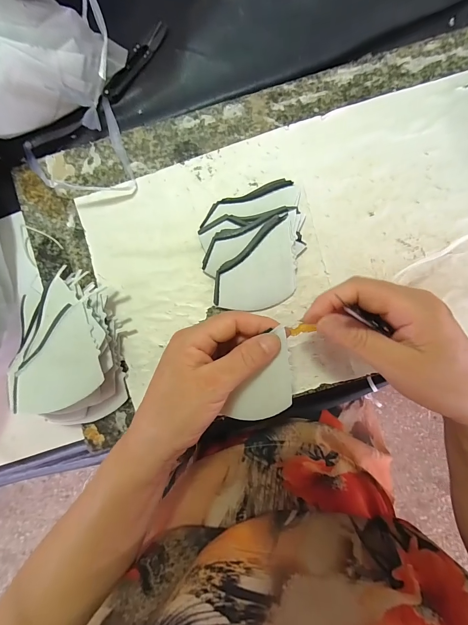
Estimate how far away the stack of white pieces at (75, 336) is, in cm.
27.6
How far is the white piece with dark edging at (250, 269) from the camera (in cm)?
28.8
